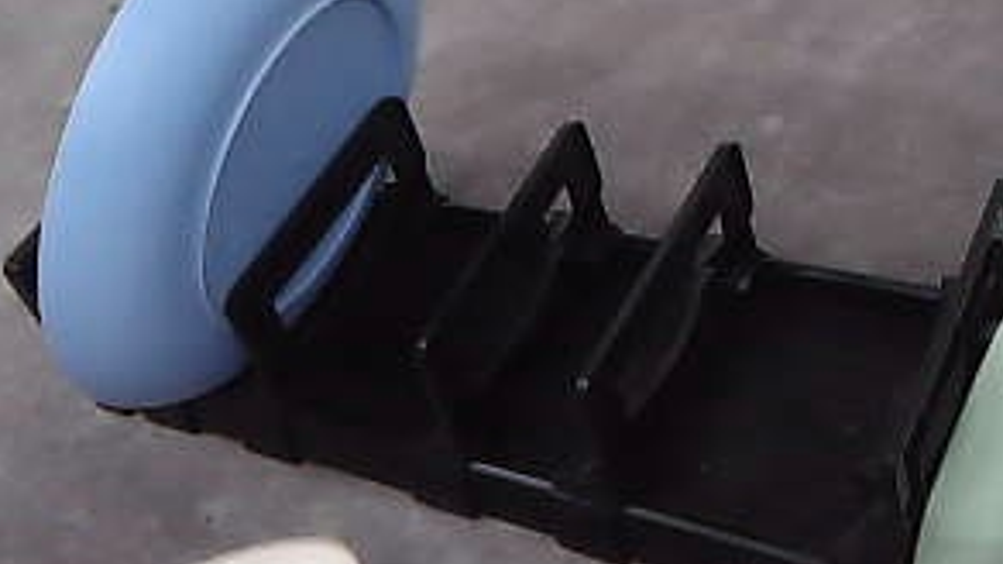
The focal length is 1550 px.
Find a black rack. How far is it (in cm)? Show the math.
Location: (705, 407)
Opposite edges: (294, 212), (957, 417)
Size in the image = √((957 - 294)² + (417 - 212)²) = 694 px
Actual size ≈ 22.9 cm
Distance from the camera = focal length · actual size / size in the image = 1550 · 22.9 / 694 = 51.1 cm
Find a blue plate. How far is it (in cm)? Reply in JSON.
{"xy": [262, 29], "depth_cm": 46.8}
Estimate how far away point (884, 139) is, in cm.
58.5
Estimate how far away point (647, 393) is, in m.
0.483
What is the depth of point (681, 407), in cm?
50.7
